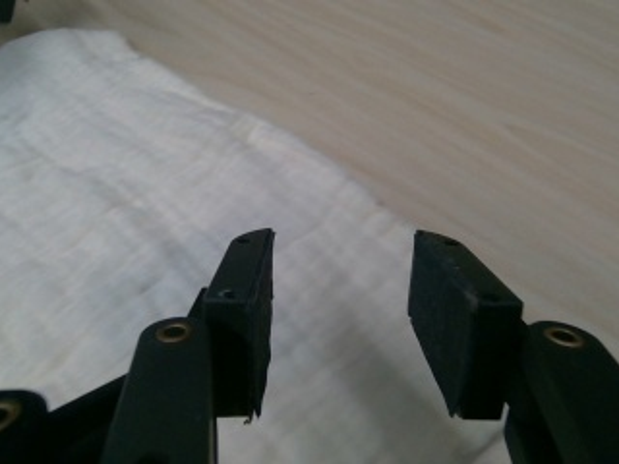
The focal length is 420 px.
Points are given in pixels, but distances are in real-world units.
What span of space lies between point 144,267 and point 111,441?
0.380ft

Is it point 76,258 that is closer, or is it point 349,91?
point 76,258

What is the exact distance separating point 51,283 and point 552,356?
6.42 inches

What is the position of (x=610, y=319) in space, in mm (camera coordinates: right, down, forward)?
(97, 28, 137)

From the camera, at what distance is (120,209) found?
0.561 feet

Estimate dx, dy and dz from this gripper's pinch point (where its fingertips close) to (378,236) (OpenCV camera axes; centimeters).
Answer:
(1.9, -0.5, 4.4)

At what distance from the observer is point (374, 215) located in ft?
0.53

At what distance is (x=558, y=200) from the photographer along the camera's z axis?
0.530 feet

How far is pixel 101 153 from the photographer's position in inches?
7.42

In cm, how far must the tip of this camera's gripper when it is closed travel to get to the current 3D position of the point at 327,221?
5.0

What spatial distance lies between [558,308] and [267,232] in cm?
10.4

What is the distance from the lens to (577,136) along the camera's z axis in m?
0.18

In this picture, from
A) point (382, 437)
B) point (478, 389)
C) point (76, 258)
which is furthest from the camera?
point (76, 258)

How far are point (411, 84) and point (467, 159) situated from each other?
0.05 meters

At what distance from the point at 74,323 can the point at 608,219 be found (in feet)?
0.65

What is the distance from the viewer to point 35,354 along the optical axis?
5.61 inches

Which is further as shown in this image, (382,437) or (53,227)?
(53,227)

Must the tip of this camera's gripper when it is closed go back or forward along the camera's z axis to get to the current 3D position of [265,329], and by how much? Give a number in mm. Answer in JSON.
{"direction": "back", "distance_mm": 29}

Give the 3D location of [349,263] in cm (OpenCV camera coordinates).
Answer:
(1.4, 1.1, 15.2)

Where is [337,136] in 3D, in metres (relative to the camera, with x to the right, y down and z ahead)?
(0.012, -0.042, 0.183)

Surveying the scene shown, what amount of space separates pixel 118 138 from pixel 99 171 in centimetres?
1.9

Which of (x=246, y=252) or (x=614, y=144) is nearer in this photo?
(x=246, y=252)

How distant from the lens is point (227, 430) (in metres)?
0.13

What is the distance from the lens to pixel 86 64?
0.22 meters

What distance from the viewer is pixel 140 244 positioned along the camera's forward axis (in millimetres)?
162

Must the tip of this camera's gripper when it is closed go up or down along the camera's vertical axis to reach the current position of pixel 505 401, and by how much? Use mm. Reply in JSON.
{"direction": "down", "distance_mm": 23}

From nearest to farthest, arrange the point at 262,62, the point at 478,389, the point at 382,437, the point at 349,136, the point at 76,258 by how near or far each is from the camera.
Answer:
the point at 478,389
the point at 382,437
the point at 76,258
the point at 349,136
the point at 262,62
